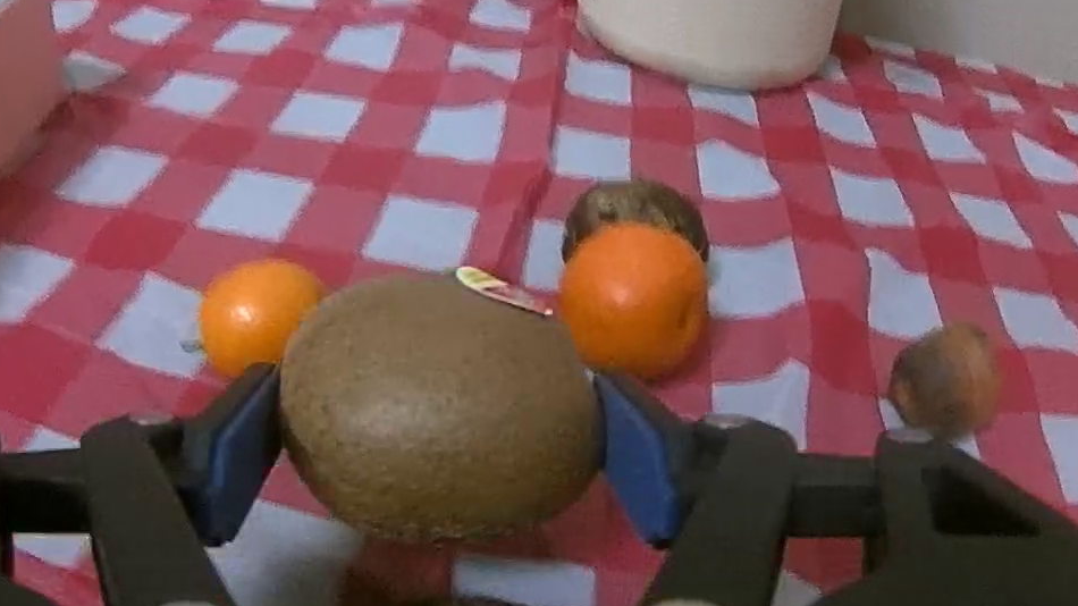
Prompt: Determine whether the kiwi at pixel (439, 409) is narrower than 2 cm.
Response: No

